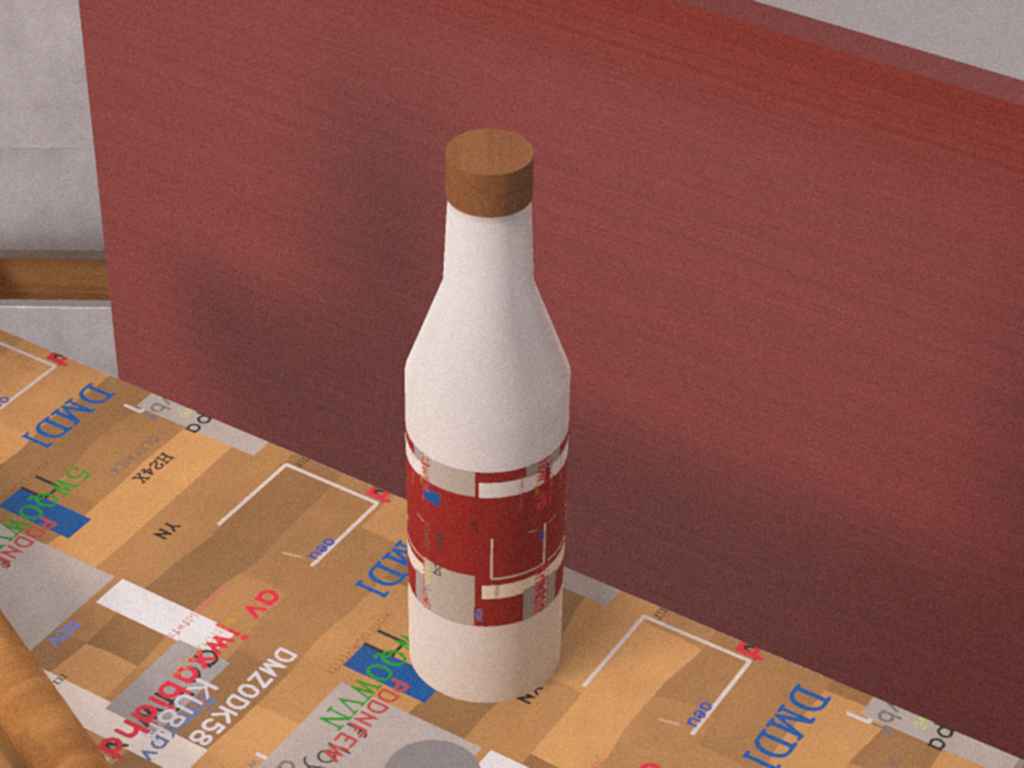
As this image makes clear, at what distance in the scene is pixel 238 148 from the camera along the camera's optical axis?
4.239 feet

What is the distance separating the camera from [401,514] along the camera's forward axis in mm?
1022

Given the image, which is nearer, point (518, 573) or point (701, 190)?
point (518, 573)

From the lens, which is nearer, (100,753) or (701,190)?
(100,753)

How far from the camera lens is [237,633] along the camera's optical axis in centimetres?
96.3

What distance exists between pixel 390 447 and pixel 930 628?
326mm

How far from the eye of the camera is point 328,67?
1.23 meters

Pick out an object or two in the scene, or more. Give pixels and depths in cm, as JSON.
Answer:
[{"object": "bottle", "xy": [486, 442], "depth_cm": 85.6}]

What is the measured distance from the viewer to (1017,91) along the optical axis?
3.367ft

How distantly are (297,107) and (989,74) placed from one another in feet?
1.25

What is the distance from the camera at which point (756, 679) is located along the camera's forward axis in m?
0.95

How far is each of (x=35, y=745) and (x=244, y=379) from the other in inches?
20.71

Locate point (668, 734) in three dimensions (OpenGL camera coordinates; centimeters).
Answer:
(6.0, -13.4, -92.1)

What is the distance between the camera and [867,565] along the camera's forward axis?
1.20 metres

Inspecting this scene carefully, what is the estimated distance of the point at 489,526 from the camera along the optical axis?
0.88 m

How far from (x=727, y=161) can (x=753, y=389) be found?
0.12 m

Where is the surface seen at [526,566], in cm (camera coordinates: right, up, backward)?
(0.5, -6.8, -89.6)
